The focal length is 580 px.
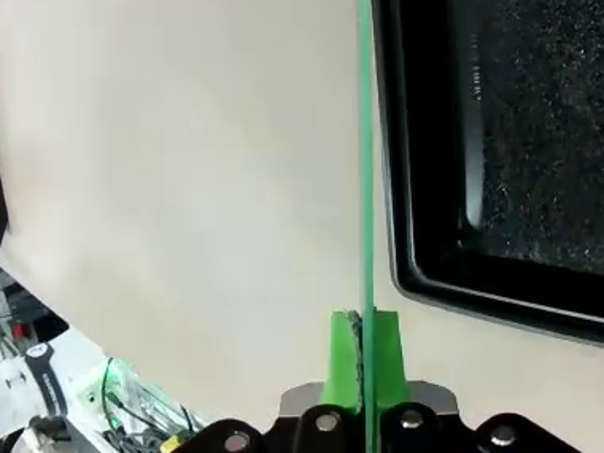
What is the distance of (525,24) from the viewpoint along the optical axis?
16.3cm

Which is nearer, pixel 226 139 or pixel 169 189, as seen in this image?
pixel 226 139

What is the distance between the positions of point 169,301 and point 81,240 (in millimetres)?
148

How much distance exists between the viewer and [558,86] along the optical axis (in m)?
0.161

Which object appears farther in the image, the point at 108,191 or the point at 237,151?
the point at 108,191

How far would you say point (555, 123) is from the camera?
16.6 centimetres

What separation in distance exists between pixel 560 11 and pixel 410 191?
79 mm

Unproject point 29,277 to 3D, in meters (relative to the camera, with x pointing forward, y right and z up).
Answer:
(0.684, -0.353, -0.069)

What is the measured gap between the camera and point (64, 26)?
420 millimetres

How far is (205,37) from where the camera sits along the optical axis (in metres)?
0.299

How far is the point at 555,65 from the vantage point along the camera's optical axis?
6.30 inches

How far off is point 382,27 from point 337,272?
0.438 feet

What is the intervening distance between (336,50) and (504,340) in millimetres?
143

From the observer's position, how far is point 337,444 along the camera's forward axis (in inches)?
3.98

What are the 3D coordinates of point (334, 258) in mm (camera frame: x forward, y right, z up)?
(278, 16, -16)

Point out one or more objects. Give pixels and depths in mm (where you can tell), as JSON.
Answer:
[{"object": "PCB", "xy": [366, 150]}, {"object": "tray", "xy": [390, 116], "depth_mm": 188}]

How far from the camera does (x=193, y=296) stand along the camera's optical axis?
0.390m

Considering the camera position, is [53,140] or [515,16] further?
[53,140]
